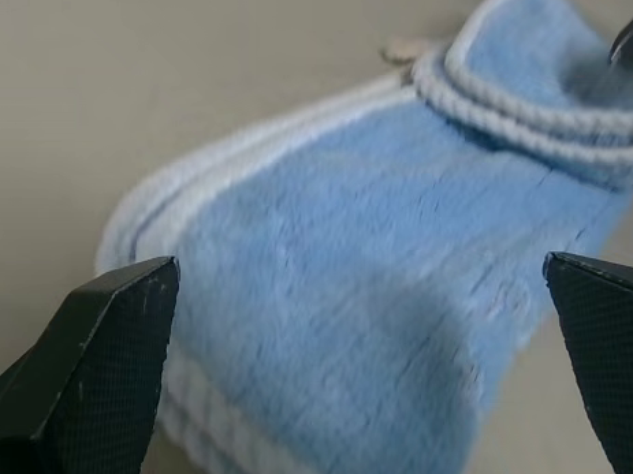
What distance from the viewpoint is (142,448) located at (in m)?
0.08

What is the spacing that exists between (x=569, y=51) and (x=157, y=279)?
0.25 metres

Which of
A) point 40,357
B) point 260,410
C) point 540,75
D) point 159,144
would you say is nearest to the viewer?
point 40,357

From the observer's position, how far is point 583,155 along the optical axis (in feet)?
0.67

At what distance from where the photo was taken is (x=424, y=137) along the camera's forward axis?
0.648 ft

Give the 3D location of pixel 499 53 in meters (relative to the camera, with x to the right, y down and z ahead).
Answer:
(0.081, -0.082, 0.238)

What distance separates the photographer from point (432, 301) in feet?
0.45

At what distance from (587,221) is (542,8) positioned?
0.13 m

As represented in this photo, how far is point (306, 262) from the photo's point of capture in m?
0.14

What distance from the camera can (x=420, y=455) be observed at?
115 mm

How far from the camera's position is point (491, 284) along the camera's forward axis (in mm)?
150

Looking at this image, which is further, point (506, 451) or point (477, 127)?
point (477, 127)

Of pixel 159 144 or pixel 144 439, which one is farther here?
pixel 159 144

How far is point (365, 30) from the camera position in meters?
0.25

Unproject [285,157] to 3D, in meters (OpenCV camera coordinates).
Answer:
(-0.009, -0.023, 0.158)

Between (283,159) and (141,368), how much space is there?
3.47 inches

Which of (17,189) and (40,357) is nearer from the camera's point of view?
(40,357)

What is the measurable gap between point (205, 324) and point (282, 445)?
0.098ft

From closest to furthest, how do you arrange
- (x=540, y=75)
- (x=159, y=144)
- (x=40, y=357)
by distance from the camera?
(x=40, y=357) < (x=159, y=144) < (x=540, y=75)

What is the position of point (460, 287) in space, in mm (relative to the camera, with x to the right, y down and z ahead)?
(38, 13, 144)

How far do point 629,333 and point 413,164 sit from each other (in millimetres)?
112

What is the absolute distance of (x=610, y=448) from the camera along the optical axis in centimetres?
8.2

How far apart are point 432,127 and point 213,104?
82 millimetres
